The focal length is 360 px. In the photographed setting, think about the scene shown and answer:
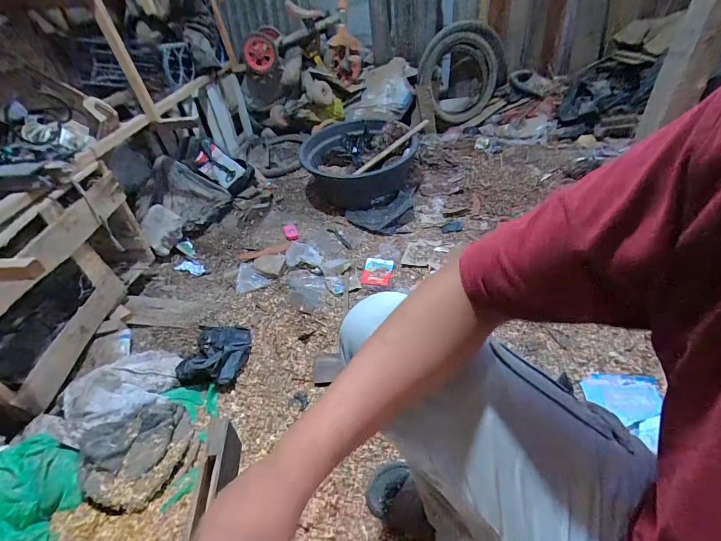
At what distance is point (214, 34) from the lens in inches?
76.49

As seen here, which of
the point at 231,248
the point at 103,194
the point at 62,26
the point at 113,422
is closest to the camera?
the point at 113,422

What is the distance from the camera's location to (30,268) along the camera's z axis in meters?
0.674

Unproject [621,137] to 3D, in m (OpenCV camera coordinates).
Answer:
(1.484, -0.753, 2.046)

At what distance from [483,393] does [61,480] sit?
30.42 inches

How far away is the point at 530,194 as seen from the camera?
5.197 feet

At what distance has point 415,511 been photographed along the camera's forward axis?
0.659m

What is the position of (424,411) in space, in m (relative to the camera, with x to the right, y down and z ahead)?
(0.069, 0.152, 0.388)

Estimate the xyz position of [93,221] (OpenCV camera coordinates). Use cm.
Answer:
(-75.2, -13.8, 101.1)

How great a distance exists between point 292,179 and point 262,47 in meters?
0.716

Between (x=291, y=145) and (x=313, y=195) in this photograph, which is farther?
(x=291, y=145)

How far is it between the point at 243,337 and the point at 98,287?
0.463m

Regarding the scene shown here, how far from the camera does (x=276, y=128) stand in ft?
7.660

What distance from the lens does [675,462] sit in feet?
0.736

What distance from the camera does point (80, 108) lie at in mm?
1068

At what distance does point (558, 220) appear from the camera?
26.5 cm

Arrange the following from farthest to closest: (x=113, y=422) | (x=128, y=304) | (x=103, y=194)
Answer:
(x=128, y=304) → (x=103, y=194) → (x=113, y=422)

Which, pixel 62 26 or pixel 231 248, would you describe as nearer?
pixel 231 248

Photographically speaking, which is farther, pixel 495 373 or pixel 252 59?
pixel 252 59

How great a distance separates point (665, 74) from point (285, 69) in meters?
1.760

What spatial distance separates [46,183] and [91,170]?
148 mm

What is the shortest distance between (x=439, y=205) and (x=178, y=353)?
116.2 centimetres

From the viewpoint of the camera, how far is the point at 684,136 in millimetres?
192
